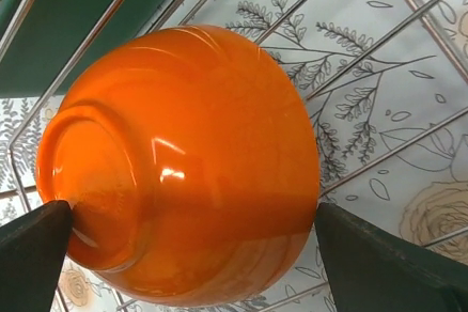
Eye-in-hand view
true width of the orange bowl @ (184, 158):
8 cm.
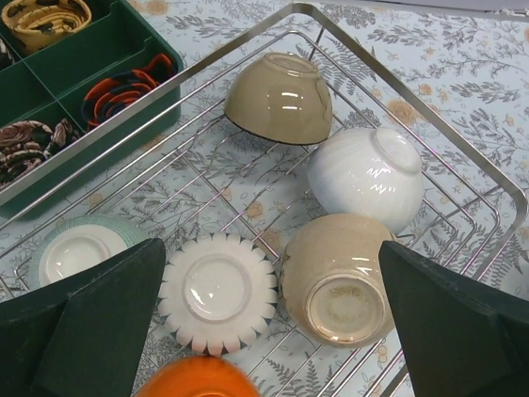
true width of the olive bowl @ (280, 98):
10 cm.
